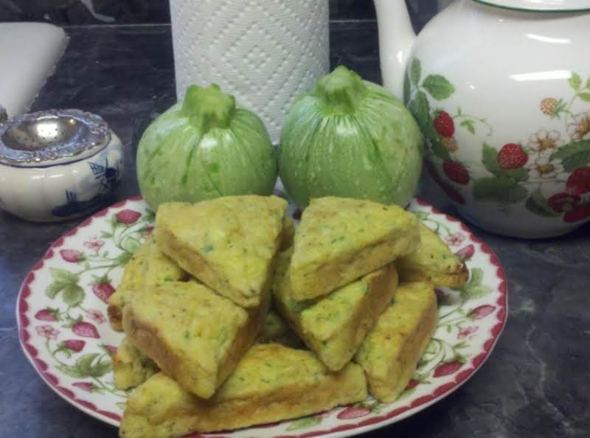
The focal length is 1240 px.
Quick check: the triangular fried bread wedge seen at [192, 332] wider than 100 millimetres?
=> no
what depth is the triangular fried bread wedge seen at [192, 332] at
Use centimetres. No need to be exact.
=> About 61 centimetres from the camera.
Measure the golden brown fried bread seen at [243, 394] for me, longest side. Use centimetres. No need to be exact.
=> around 12 centimetres
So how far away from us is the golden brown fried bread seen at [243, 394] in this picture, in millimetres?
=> About 603 millimetres.
